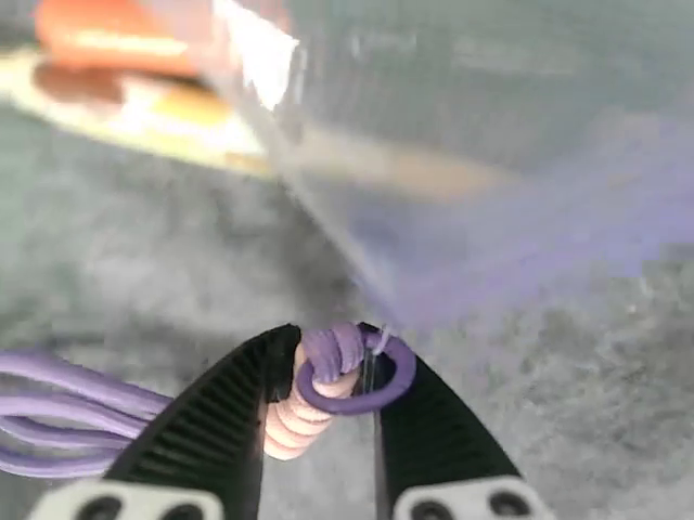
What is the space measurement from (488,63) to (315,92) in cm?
3.6

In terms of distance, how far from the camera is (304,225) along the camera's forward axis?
12.1 cm

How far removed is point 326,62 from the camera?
98 millimetres

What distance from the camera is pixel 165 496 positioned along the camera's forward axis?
72 millimetres

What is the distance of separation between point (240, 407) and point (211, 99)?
0.201 feet

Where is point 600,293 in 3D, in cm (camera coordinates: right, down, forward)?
(6.9, 0.9, 14.0)

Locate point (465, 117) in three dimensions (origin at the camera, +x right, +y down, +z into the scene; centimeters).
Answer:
(2.3, -3.1, 10.6)

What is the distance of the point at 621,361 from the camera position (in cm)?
15.9

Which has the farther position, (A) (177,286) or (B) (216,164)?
(A) (177,286)

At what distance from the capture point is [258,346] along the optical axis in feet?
0.39

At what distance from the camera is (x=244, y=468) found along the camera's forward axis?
0.280ft

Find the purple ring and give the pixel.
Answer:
[358, 380]

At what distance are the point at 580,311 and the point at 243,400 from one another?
100 millimetres

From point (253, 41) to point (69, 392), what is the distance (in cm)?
10.8

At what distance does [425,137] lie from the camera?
0.11 meters

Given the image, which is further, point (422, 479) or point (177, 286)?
point (177, 286)

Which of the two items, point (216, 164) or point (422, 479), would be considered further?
point (216, 164)

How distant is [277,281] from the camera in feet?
0.43
